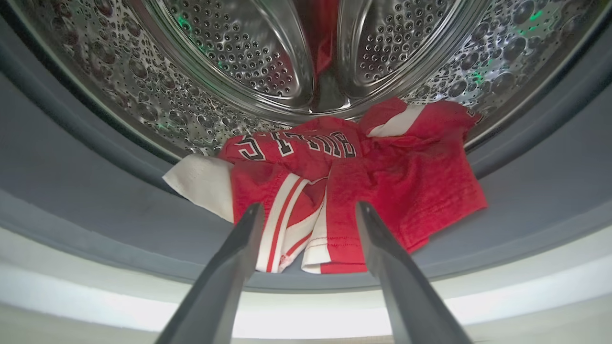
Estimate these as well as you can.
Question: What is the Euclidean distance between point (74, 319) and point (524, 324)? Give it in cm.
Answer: 27.1 cm

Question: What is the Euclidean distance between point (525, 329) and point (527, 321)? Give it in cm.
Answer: 0.6 cm

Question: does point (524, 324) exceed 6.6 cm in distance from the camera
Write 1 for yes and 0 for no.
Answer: 1

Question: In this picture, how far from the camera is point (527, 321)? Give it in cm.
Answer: 13.6 cm

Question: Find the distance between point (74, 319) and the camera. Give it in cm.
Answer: 12.7 cm

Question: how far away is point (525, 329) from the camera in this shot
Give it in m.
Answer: 0.138 m

